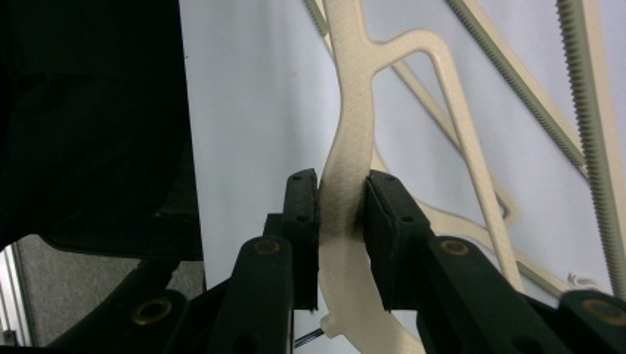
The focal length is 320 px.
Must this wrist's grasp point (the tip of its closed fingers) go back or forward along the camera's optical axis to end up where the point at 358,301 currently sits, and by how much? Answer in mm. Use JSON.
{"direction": "back", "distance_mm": 21}

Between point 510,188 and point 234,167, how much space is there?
0.19 meters

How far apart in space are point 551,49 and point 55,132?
0.34 metres

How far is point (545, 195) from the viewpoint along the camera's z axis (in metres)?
0.22

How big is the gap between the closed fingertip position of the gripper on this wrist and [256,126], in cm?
12.0

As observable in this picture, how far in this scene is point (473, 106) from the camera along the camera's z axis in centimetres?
20.9

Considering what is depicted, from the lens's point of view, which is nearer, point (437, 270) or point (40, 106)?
point (437, 270)

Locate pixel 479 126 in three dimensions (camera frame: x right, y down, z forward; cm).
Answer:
(11.0, -3.3, 21.0)

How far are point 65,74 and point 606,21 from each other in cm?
35.3

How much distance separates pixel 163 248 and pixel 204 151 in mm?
234

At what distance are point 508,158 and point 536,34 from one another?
7.9 cm

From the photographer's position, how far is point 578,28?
3.46 inches

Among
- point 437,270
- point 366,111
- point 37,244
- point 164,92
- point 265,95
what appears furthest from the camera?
point 37,244

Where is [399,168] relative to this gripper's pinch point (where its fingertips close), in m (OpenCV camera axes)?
(0.050, -0.012, 0.104)

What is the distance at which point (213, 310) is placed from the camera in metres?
0.06

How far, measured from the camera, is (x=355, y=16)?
0.08 metres

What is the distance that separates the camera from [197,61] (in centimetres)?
21.0

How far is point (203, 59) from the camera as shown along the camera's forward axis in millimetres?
209

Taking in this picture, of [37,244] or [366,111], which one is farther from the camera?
[37,244]

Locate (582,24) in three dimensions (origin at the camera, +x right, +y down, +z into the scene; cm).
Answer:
(7.4, -4.2, 8.7)

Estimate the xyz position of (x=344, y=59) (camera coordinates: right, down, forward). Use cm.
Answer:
(0.8, -2.9, 8.0)

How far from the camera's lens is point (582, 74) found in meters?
0.09

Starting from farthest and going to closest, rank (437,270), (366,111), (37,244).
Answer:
(37,244), (366,111), (437,270)

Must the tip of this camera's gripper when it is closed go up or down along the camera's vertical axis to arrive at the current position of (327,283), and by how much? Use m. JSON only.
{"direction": "down", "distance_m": 0.024}

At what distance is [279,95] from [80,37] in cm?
14.4

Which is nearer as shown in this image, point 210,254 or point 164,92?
point 210,254

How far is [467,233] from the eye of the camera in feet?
0.72
